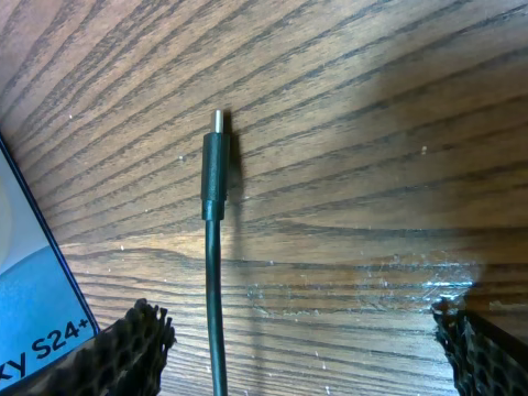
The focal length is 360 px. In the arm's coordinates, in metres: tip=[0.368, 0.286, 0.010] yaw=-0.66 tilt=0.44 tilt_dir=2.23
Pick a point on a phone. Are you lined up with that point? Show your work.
Phone: pixel (30, 320)
Spot straight below the gripper: (340, 290)
Gap right in the picture ≈ -0.150 m
Gap up in the picture ≈ -0.047 m
Picture right, in the arm's axes = (cos(yaw), sin(yaw)) = (cos(-0.66), sin(-0.66)) = (0.790, -0.613)
Picture up, in the arm's axes = (-sin(yaw), cos(yaw)) = (0.613, 0.790)
Move = gap right × picture right + gap up × picture up = -0.150 × (0.790, -0.613) + (-0.047) × (0.613, 0.790) = (-0.147, 0.055) m
Target = tip + move = (0.368, 0.286) + (-0.147, 0.055) = (0.221, 0.341) m
Length of the move = √((-0.147)² + 0.055²) = 0.157 m
Lined up (within 0.02 m)? 0.157 ≥ 0.02, so no
